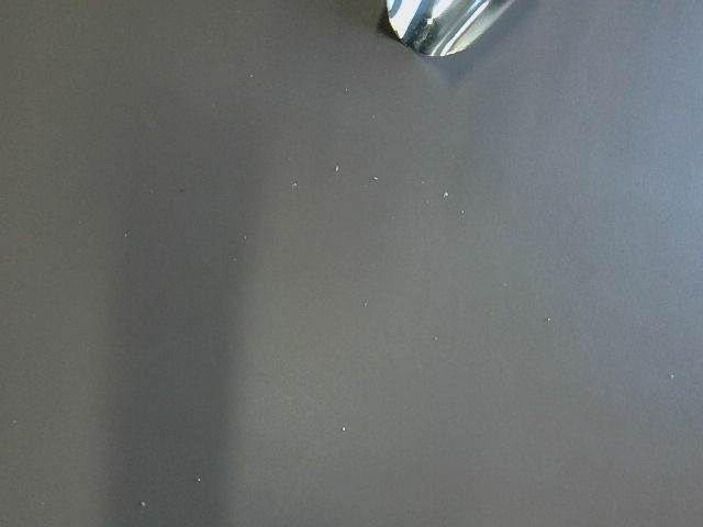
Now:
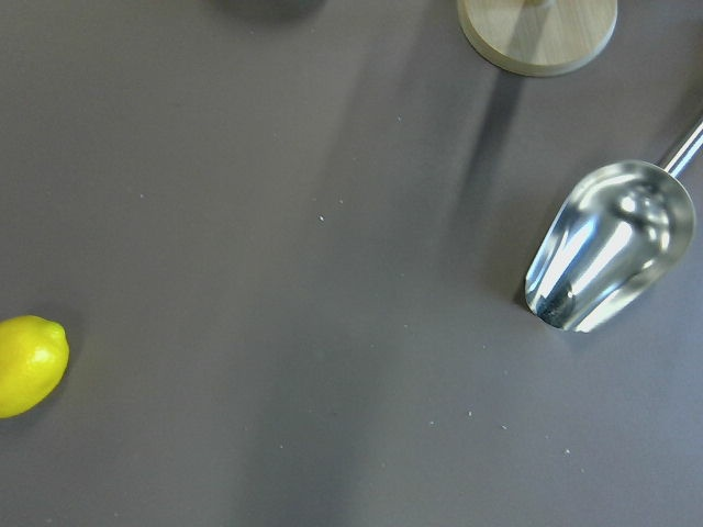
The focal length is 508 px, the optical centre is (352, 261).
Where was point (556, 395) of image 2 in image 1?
[431, 135]
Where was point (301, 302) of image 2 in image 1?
[116, 61]
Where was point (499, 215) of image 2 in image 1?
out of view
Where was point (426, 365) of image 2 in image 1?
[281, 119]
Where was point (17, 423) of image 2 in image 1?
out of view
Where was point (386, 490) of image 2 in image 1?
[253, 263]
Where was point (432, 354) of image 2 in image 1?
[286, 105]
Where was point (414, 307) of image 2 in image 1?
[258, 51]
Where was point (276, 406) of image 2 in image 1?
[111, 191]
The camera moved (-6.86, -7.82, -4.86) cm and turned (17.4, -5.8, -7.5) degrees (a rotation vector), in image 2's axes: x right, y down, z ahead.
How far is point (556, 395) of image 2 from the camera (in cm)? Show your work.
In image 1: (431, 135)
Lens distortion: small
Without the rotation = (431, 135) rotated by (-17.4, 5.8, 7.5) degrees = (488, 305)
Parallax in y = 305 − 395 = -90 px
Pixels from centre = 305 − 261 = 44 px
Depth = (focal length × move down − pixels from centre × move ahead) ÷ parallax = (508 × (-7.82) − 44 × (-4.86)) ÷ (-90) = (-3972.56 − (-213.84)) ÷ (-90) = -3758.72 ÷ (-90) = 41.8 cm
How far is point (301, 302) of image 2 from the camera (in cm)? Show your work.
In image 1: (116, 61)
Lens distortion: small
Without the rotation = (116, 61) rotated by (-17.4, 5.8, 7.5) degrees = (206, 206)
Parallax in y = 206 − 302 = -96 px
Pixels from centre = 206 − 261 = -55 px
Depth = (focal length × move down − pixels from centre × move ahead) ÷ parallax = (508 × (-7.82) − (-55) × (-4.86)) ÷ (-96) = (-3972.56 − 267.3) ÷ (-96) = -4239.86 ÷ (-96) = 44.2 cm
